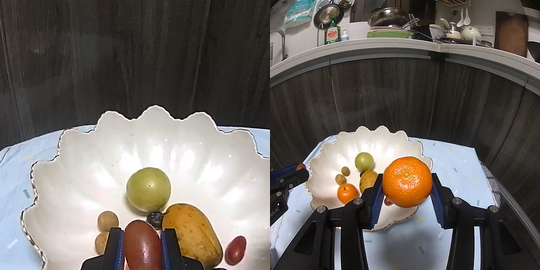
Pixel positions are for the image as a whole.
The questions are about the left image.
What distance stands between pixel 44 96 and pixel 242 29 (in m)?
0.413

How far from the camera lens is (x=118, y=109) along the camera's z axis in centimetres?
55.7

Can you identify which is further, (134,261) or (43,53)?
(43,53)

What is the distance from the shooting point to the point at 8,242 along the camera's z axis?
0.252 metres

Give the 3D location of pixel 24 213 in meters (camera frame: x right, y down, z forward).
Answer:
(-0.093, 0.063, 0.206)

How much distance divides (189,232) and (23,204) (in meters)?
0.193

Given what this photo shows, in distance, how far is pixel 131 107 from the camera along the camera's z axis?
22.71 inches

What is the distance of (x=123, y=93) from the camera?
1.785 feet

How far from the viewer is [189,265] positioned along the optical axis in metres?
0.084

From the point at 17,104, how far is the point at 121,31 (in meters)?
0.218

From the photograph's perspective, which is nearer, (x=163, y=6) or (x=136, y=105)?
(x=163, y=6)

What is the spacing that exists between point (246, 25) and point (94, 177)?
437mm

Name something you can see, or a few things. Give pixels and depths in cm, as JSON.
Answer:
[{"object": "white scalloped bowl", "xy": [256, 176], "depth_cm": 30.3}, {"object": "dark red oblong fruit", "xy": [142, 256], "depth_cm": 10.2}, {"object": "yellow mango", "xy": [193, 231], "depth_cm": 23.6}, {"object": "red grape", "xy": [235, 249], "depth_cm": 24.2}, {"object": "green round fruit", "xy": [148, 188], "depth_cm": 27.0}]

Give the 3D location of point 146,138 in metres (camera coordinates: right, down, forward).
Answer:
(0.015, 0.004, 0.347)

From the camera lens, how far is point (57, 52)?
1.333 ft

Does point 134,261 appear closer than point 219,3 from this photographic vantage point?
Yes

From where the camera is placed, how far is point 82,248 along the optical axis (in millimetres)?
246

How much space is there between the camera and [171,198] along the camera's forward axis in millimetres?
317
